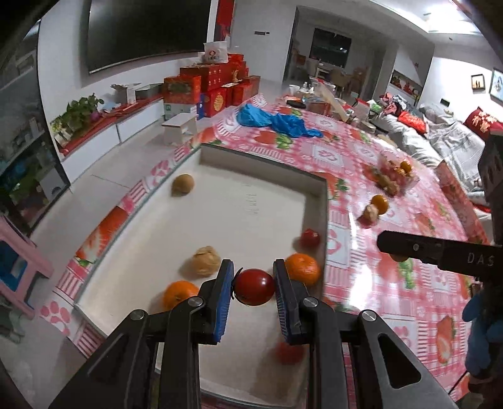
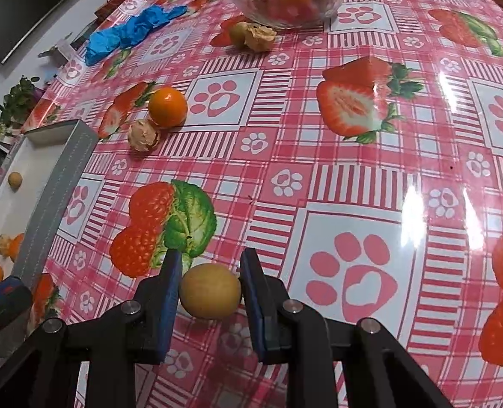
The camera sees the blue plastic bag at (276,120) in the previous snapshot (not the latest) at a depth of 47.0 cm.
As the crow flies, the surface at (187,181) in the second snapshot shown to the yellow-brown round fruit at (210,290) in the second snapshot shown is 10.8 cm.
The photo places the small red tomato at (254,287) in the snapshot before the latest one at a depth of 10.5 cm.
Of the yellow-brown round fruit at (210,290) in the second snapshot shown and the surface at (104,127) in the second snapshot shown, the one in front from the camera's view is the yellow-brown round fruit at (210,290) in the second snapshot shown.
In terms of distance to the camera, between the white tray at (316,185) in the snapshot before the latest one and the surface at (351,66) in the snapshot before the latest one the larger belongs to the surface at (351,66) in the snapshot before the latest one.
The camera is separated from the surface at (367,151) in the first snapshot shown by 47.8 cm.
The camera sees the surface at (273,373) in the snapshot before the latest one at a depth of 13.1 cm.
